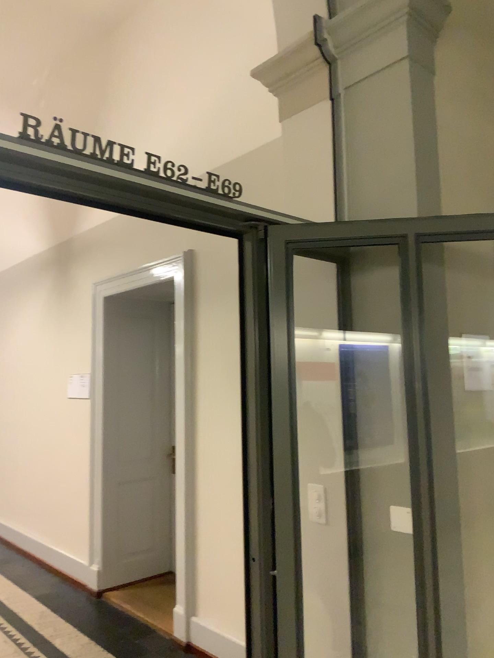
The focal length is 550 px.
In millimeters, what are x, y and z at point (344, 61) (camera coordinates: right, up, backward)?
(379, 998, -2096)

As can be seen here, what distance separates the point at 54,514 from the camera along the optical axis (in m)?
4.78

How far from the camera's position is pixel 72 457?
4.63 metres

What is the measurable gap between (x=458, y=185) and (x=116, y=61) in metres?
3.57

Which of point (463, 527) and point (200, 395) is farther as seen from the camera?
point (200, 395)

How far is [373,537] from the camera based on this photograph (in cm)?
191

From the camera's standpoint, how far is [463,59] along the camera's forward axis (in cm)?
225

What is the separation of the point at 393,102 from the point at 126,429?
342 cm

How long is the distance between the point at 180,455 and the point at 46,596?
1.83 metres

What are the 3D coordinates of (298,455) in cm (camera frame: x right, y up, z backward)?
(19, -48, -198)

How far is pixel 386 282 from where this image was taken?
200 cm

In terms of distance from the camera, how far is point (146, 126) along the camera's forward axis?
4234 mm

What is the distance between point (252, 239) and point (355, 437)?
0.83 m

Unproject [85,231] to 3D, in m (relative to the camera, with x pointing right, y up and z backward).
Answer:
(-1.44, 0.81, -4.88)

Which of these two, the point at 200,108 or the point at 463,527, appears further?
the point at 200,108

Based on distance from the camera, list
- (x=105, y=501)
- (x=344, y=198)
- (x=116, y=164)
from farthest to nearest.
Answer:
(x=105, y=501)
(x=344, y=198)
(x=116, y=164)

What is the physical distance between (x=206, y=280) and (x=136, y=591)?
8.41 feet

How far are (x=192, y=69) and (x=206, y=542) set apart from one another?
10.2ft

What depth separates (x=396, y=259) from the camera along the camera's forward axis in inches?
75.7

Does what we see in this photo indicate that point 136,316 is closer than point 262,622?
No

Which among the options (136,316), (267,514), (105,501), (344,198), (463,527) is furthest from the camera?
(136,316)

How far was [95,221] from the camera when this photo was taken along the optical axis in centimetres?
477

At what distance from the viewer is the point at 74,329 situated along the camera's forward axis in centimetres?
470
